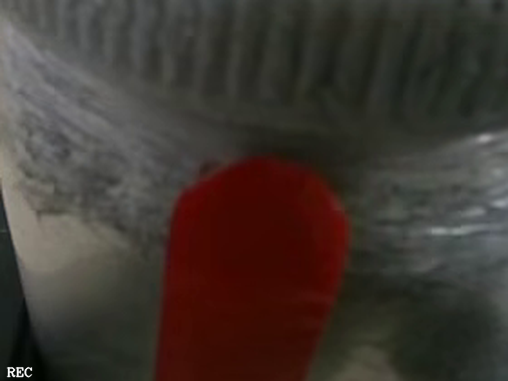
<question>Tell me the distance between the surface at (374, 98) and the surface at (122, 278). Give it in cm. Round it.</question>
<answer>2 centimeters.</answer>
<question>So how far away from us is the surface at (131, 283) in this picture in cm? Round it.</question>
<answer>6 centimeters.</answer>
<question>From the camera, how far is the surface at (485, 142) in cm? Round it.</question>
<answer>6 centimeters.</answer>
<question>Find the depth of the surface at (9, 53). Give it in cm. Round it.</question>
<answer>5 centimeters.</answer>
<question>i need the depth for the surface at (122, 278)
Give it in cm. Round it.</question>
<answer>6 centimeters.</answer>
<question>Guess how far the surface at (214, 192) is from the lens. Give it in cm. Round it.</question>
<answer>5 centimeters.</answer>
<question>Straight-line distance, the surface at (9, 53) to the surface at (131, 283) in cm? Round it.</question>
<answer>2 centimeters.</answer>
